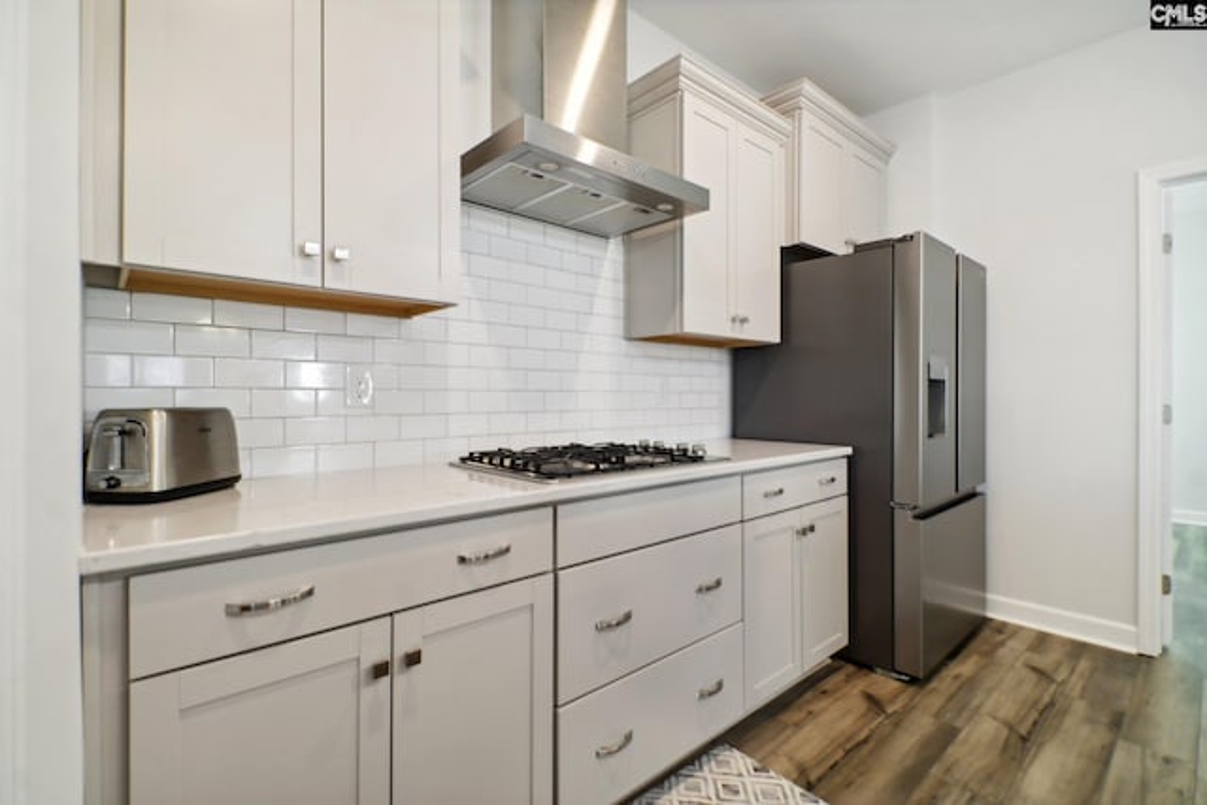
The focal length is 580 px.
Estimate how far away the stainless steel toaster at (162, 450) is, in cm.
113.6
